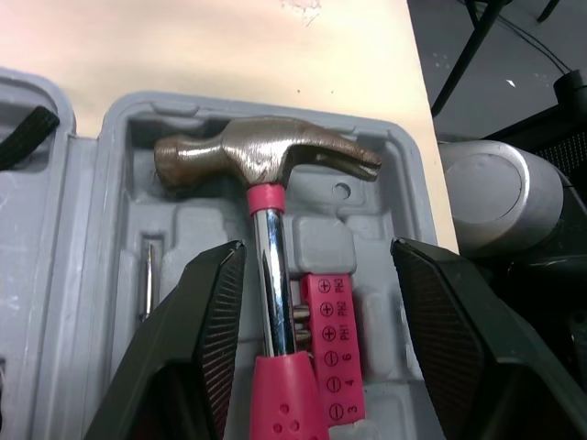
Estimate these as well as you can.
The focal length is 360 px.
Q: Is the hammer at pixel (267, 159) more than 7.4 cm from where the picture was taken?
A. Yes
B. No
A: A
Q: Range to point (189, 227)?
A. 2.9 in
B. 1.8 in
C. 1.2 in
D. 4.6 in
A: D
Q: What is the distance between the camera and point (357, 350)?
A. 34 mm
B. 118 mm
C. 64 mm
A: B
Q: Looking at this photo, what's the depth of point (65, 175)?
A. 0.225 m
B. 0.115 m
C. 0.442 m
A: B
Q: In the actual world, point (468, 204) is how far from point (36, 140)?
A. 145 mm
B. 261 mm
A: B
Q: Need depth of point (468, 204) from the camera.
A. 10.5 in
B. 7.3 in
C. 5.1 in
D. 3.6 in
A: A
